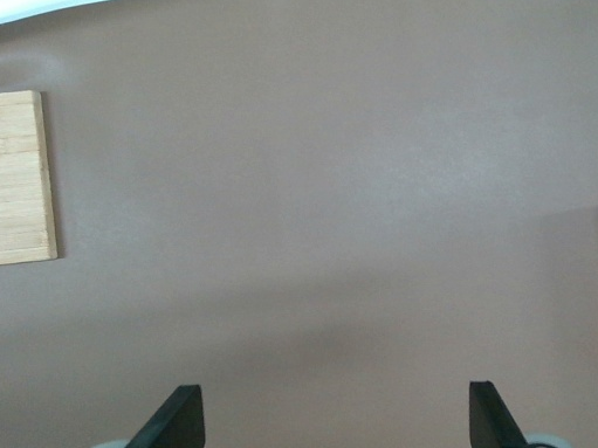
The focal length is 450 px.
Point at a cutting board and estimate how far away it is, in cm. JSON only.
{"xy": [22, 234], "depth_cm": 62.9}
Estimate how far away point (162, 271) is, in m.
0.640
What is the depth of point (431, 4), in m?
0.623
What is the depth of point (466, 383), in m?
0.625
